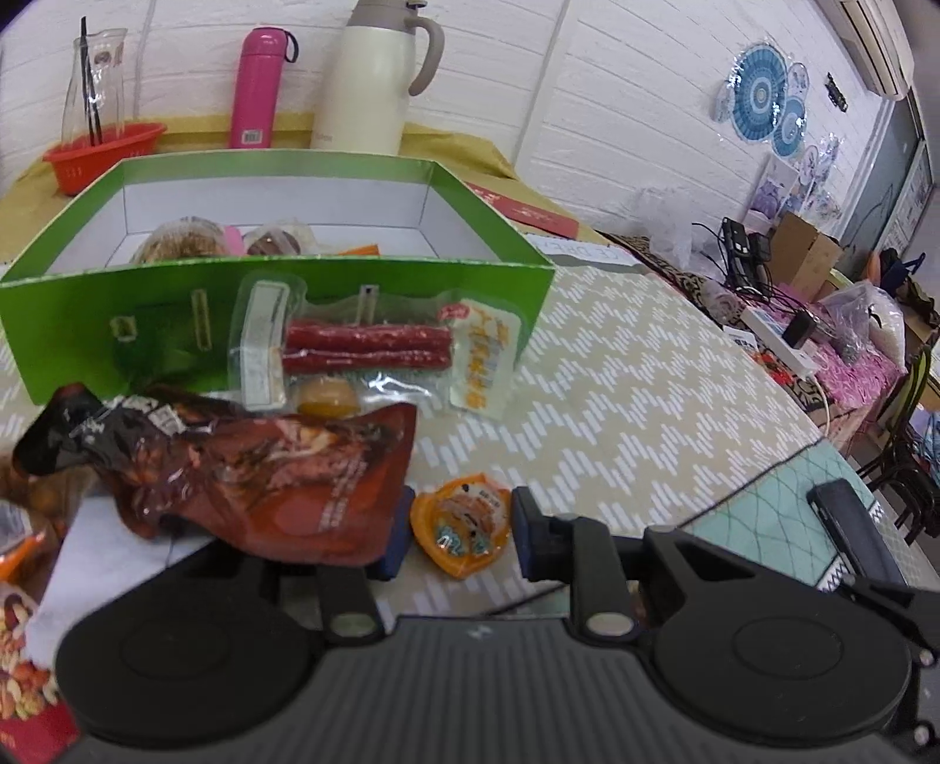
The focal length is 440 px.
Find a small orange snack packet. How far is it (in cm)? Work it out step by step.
Pixel: (462, 522)
Endpoints: (447, 482), (487, 566)
Span in pixels = sqrt((487 - 447)^2 + (566 - 482)^2) = 93 px
True span: about 3.3 cm
Depth = focal length * true span / span in pixels = 440 * 3.3 / 93 = 15.6 cm
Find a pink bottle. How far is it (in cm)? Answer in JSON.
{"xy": [255, 88], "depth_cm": 41.5}
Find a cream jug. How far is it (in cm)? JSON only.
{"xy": [376, 77], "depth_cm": 45.0}
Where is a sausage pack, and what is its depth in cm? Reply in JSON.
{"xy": [369, 347], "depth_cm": 18.4}
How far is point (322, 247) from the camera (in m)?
0.314
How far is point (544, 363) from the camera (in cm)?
27.3
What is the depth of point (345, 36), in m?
0.416
